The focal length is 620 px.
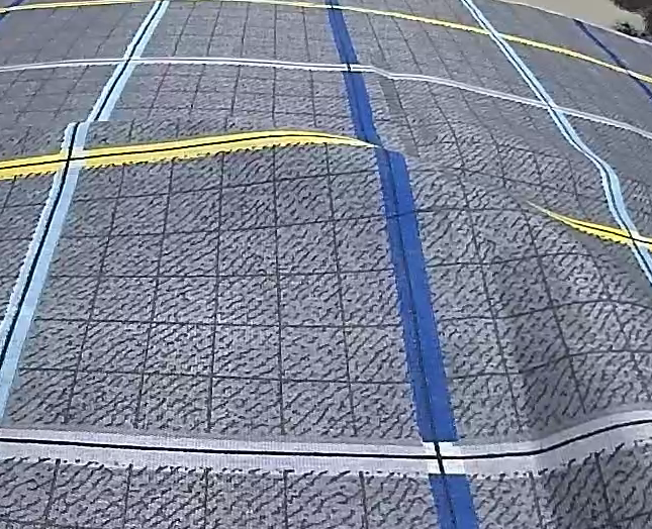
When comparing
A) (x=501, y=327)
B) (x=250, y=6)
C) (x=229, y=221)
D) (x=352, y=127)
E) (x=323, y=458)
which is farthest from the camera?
(x=250, y=6)

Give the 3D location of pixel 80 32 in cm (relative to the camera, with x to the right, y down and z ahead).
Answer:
(-12.6, -13.5, 31.0)

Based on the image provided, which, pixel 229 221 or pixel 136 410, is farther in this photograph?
pixel 229 221

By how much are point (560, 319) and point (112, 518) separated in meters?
0.12

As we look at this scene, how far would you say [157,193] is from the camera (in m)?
0.19

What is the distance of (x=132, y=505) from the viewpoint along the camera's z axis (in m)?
0.11

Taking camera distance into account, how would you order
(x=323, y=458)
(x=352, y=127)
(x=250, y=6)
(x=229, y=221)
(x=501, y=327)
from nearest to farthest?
1. (x=323, y=458)
2. (x=501, y=327)
3. (x=229, y=221)
4. (x=352, y=127)
5. (x=250, y=6)

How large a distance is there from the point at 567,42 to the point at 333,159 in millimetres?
295

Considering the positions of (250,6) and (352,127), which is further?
(250,6)

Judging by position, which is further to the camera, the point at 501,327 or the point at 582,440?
the point at 501,327

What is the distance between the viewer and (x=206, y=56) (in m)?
0.29

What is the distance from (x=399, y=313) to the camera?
6.39 inches

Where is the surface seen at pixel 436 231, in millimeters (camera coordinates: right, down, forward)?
(32, -10, 182)

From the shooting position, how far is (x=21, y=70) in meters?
0.27

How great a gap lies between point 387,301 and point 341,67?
0.535ft

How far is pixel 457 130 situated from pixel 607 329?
5.08 inches

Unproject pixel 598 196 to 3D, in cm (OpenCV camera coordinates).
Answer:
(11.1, -3.2, 23.6)

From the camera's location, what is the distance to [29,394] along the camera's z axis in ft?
0.42

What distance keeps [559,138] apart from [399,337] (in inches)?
6.46

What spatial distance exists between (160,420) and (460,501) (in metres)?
0.07

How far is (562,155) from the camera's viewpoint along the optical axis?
0.838ft

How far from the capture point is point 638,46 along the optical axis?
1.506 ft

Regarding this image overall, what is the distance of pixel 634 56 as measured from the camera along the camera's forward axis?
0.43 m
